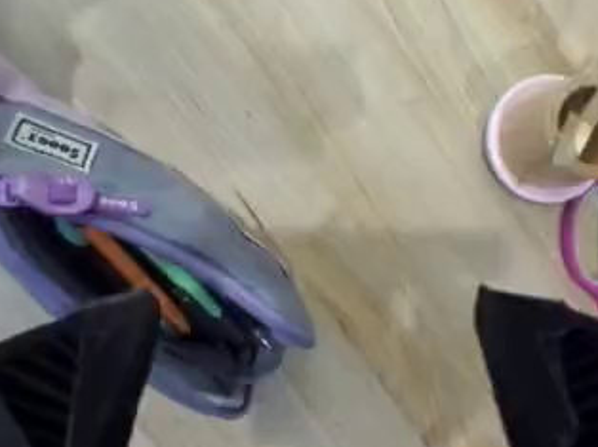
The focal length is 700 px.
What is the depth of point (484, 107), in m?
0.444
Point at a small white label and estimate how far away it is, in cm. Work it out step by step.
Pixel: (35, 137)
Edge pixels: (12, 127), (92, 159)
Span in the image = √((92 − 12)² + (159 − 127)²) = 86 px
Actual span ≈ 3.9 cm
Distance from the camera = focal length × actual span / span in the image = 700 × 3.9 / 86 = 31.7 cm
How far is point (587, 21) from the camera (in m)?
0.449
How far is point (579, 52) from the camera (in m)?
0.449
